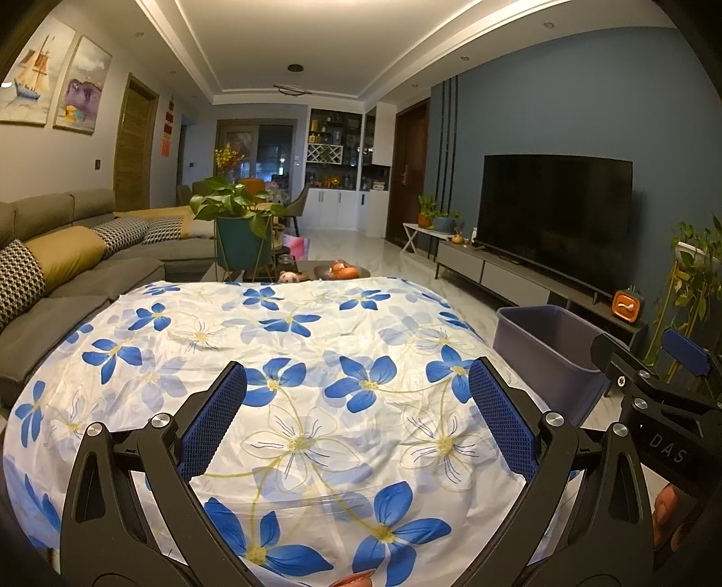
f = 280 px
The range from the camera to the white cloth at <289, 361> is 1.2 feet.
The range from the camera to the spot at <256, 131> is 14.1 feet.
The range from the camera to the spot at <492, 156> is 6.7 feet.
